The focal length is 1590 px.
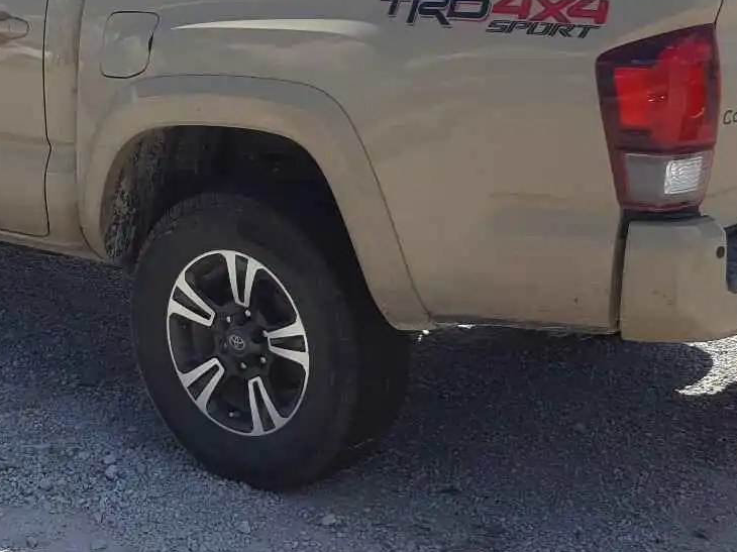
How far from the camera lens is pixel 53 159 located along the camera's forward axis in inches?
193

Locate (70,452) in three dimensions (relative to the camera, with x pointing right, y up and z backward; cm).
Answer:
(-93, -55, -496)

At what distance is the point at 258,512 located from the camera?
455 centimetres

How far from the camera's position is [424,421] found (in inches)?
206

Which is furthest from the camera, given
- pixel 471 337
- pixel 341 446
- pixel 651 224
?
pixel 471 337

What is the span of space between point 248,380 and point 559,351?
1592mm

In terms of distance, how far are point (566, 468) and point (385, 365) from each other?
30.5 inches

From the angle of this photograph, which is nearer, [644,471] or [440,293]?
[440,293]

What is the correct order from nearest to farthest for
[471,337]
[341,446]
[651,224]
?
[651,224] < [341,446] < [471,337]

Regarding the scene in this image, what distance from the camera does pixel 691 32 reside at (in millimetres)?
3652

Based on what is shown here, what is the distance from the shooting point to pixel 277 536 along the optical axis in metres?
4.42

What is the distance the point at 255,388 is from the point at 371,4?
1185mm

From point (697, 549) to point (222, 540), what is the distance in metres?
1.27

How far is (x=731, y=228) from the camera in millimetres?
3974

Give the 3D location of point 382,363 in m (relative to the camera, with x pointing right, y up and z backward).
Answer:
(0.04, -0.24, -4.45)

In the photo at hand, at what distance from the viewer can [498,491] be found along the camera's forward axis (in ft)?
15.6

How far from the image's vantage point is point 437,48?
13.0 ft

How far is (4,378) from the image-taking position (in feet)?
18.3

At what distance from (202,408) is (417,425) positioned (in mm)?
821

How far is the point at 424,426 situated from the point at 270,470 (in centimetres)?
76

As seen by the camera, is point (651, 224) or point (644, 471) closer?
point (651, 224)

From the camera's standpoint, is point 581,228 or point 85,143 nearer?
point 581,228

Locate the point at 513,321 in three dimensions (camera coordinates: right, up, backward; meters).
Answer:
(0.36, -0.11, -4.09)
